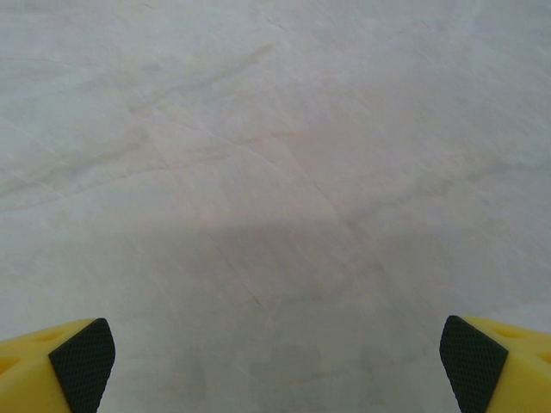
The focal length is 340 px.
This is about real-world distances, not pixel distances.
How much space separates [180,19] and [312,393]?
0.237 meters

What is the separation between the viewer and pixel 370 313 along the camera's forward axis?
0.141 metres

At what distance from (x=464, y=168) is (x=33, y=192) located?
221mm

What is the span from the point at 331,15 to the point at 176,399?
23.8 centimetres

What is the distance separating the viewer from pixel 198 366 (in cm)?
13.4

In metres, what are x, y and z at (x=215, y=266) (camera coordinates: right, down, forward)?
(-0.025, 0.026, 0.152)

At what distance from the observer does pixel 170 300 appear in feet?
0.480

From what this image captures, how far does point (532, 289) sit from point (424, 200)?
2.24 inches

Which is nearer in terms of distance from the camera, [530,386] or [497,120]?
[530,386]

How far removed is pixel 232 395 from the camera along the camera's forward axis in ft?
0.425

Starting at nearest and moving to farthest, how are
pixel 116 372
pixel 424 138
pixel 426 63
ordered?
pixel 116 372, pixel 424 138, pixel 426 63

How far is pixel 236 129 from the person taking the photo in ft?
0.608

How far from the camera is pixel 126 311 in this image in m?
0.145

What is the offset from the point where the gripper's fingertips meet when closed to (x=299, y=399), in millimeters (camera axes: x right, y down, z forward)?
(9, 38, 35)

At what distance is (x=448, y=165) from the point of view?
0.560 feet

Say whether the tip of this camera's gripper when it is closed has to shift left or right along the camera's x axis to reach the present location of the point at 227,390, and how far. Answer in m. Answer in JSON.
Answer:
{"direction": "left", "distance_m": 0.018}

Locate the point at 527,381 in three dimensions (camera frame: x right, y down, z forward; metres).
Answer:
(0.048, 0.033, 0.063)

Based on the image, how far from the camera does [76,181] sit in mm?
174

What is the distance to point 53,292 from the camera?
0.490ft

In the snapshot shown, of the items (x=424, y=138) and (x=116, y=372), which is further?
(x=424, y=138)

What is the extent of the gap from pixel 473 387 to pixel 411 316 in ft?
0.200

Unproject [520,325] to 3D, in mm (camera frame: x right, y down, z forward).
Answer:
(102, 48, 137)

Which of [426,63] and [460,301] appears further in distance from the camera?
[426,63]

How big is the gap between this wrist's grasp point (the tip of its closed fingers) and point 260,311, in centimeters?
5.1

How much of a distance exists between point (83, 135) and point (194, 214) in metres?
0.084

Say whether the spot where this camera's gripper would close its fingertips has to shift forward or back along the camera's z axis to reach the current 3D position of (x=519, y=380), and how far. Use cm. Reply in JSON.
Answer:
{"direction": "back", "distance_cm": 2.7}

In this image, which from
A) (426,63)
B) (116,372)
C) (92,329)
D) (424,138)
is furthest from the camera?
(426,63)
